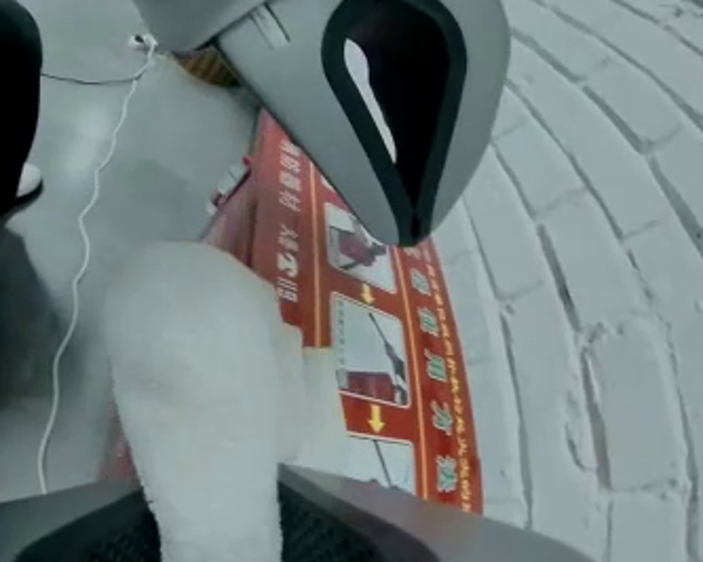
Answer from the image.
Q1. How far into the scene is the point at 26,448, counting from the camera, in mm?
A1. 331 mm.

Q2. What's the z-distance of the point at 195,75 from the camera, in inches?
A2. 46.2 in.

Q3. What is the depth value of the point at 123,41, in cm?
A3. 95.2 cm.

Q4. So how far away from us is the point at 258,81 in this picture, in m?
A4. 0.089 m.

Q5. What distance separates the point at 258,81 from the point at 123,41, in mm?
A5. 1558 mm.

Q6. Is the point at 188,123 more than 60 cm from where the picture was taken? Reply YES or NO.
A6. YES.

